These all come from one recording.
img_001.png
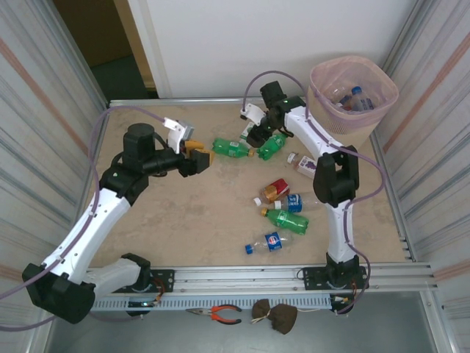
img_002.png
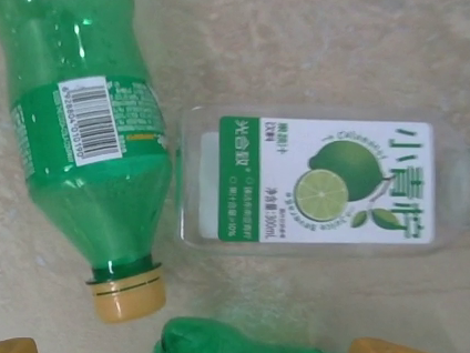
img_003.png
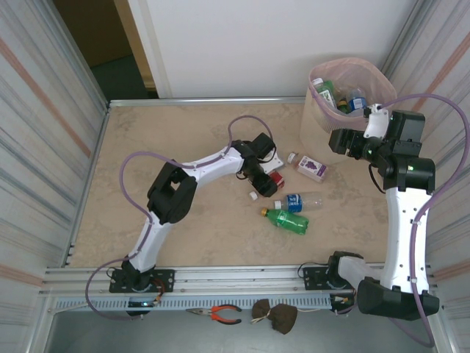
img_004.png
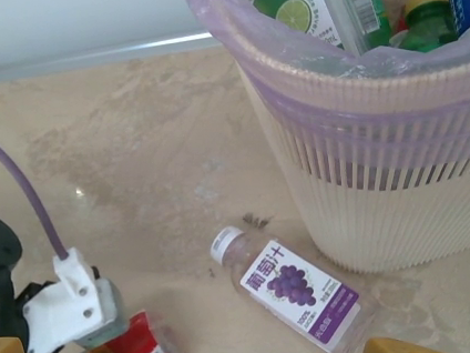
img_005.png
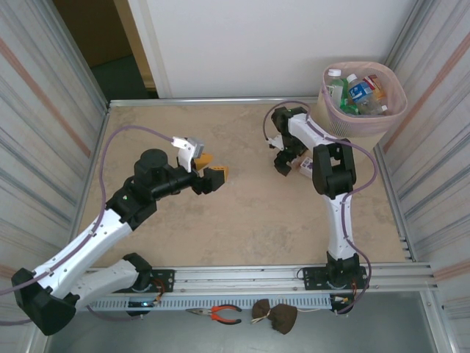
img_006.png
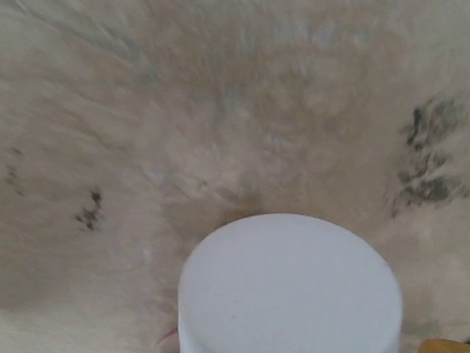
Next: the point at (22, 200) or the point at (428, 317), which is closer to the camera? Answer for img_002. The point at (22, 200)
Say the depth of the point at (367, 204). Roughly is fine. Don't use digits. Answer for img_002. One hundred ninety millimetres
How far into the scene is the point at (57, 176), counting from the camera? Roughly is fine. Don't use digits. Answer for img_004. Five hundred seventy-two millimetres
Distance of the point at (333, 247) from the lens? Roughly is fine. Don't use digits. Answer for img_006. Eighty-four millimetres
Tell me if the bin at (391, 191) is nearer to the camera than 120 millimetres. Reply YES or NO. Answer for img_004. NO
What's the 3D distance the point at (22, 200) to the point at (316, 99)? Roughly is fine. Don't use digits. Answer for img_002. One hundred fifty-nine millimetres
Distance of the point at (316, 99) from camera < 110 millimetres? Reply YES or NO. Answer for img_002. NO
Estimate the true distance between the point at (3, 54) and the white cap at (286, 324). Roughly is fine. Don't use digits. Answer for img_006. Sixty-four millimetres
